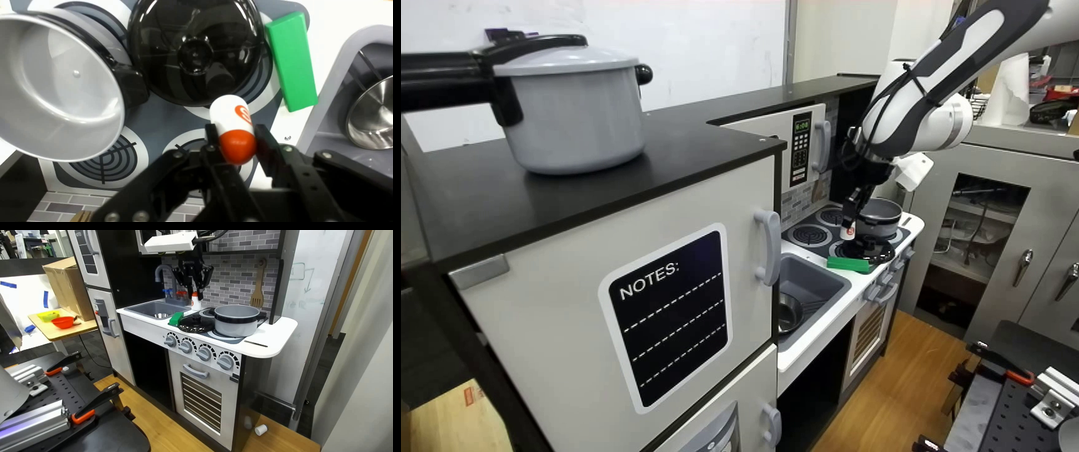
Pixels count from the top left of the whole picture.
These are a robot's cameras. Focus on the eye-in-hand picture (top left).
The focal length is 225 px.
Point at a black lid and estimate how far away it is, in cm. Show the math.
Position in the image: (171, 33)
Edge pixels: (128, 53), (266, 53)
Size in pixels = 266 - 128 = 138 px
True size ≈ 12.9 cm
Distance from the camera = focal length * true size / size in pixels = 225 * 12.9 / 138 = 21.0 cm
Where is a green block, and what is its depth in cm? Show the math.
Position in the image: (293, 64)
Edge pixels: (283, 16), (300, 109)
Size in pixels = sqrt((300 - 283)^2 + (109 - 16)^2) = 95 px
True size ≈ 9.1 cm
Distance from the camera = focal length * true size / size in pixels = 225 * 9.1 / 95 = 21.6 cm
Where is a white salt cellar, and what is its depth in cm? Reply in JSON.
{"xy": [229, 111], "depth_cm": 17.6}
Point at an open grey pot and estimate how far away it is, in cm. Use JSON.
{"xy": [92, 132], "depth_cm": 23.5}
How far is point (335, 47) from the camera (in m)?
0.21
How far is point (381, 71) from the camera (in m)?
0.28
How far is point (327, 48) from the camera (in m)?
0.21
